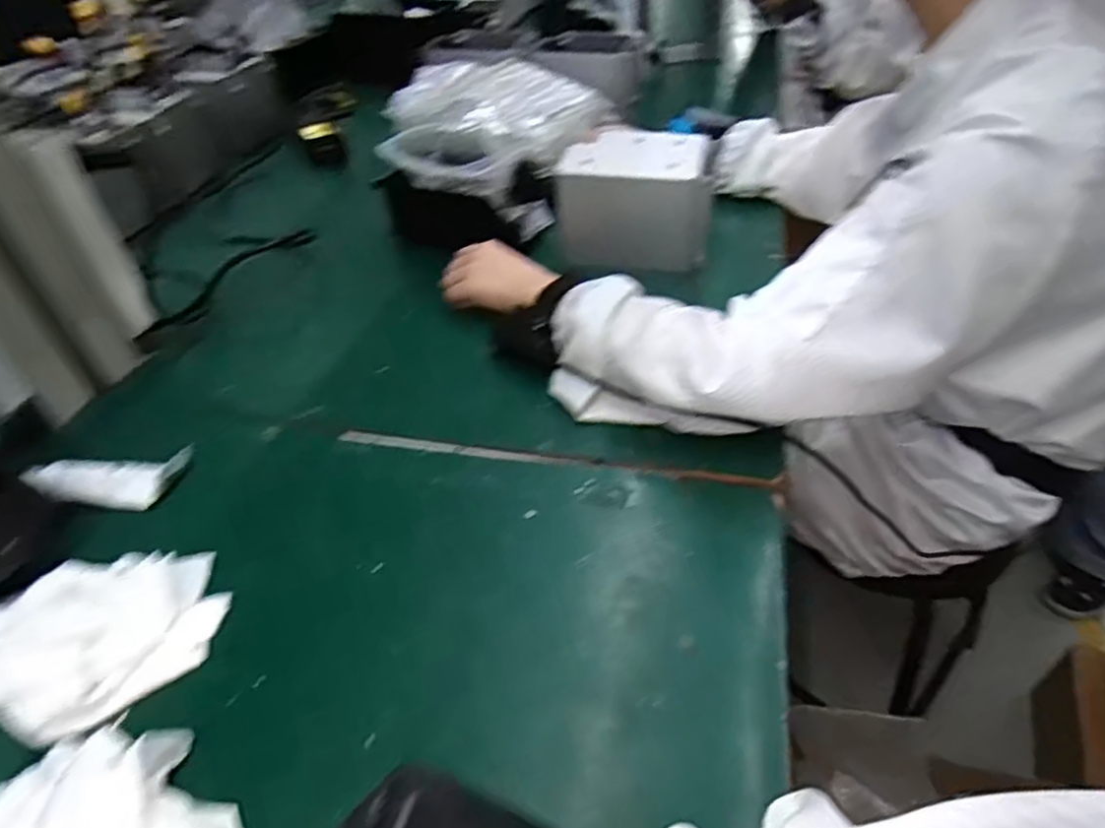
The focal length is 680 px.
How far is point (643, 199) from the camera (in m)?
0.72
